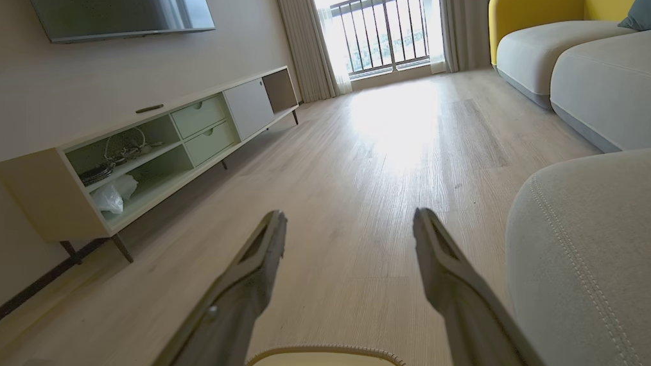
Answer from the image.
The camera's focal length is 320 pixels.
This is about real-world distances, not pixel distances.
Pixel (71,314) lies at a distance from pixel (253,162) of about 1.20 metres.
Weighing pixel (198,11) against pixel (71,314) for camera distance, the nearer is pixel (71,314).
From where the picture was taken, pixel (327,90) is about 3.50 metres away.
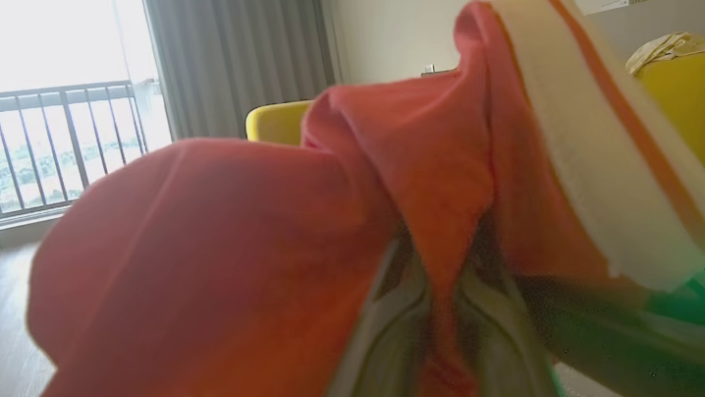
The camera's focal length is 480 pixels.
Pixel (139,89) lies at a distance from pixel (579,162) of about 3.67 metres.
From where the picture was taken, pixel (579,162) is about 0.09 metres away.
